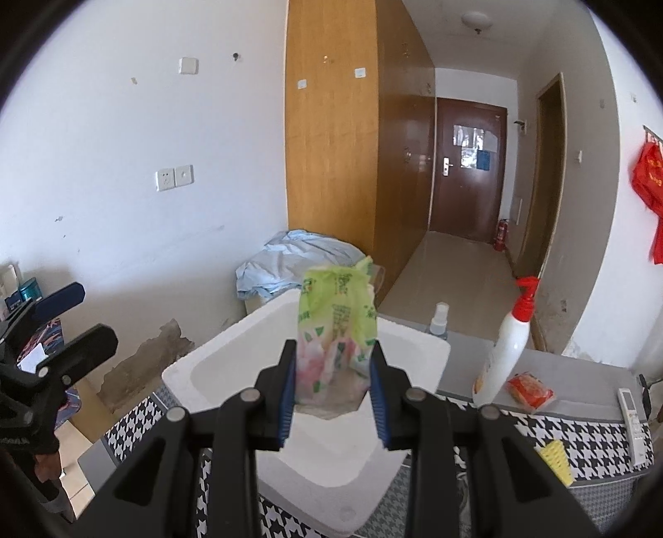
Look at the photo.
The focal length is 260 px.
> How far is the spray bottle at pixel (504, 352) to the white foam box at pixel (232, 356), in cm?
Best guess: 30.3 centimetres.
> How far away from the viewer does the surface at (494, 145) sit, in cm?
About 257.6 centimetres from the camera.
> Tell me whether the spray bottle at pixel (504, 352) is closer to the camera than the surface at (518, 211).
yes
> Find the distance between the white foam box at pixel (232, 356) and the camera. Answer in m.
0.207 metres, roughly.
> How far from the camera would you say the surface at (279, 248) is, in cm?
Around 145.0 centimetres.
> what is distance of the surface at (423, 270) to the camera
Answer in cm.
About 240.4 centimetres.
